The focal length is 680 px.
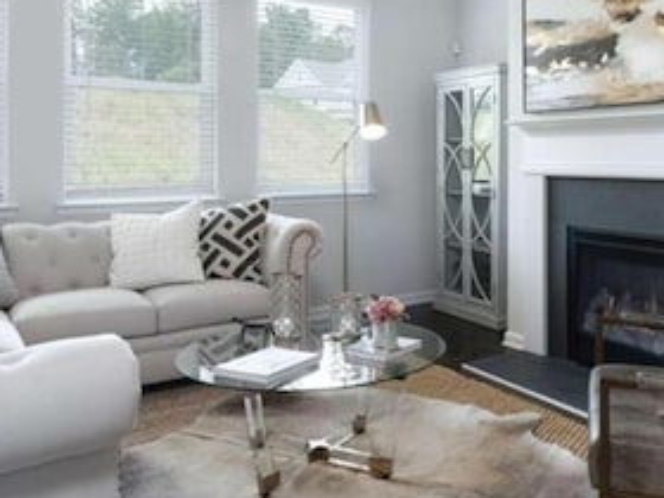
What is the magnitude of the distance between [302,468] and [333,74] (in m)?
3.17

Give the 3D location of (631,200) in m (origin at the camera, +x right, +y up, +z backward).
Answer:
(1.61, 0.26, -3.45)

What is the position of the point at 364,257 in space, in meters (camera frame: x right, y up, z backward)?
(0.28, -0.04, -5.37)

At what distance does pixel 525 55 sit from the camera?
3.94m

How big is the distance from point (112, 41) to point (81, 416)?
11.4 feet

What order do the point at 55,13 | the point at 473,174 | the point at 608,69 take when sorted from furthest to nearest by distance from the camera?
1. the point at 473,174
2. the point at 55,13
3. the point at 608,69

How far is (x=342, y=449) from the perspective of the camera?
2.85 meters

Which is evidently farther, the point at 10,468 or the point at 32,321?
the point at 32,321

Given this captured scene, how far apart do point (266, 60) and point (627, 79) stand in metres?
2.58

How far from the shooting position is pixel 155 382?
3796mm

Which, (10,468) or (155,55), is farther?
(155,55)

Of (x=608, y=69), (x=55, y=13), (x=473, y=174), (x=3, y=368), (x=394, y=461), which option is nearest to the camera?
(x=3, y=368)

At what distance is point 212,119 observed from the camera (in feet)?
15.5

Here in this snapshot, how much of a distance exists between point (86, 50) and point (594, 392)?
3638 millimetres

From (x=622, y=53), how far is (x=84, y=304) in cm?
297

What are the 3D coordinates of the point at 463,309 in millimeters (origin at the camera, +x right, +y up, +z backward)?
(1028, -443, -5221)

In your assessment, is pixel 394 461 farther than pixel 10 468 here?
Yes

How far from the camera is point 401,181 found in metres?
5.45

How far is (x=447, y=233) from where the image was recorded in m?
5.39

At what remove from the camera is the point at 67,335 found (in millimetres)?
3507

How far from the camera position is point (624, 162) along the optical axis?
3.41 meters

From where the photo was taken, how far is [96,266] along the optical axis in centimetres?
406

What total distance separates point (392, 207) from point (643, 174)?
2400 mm
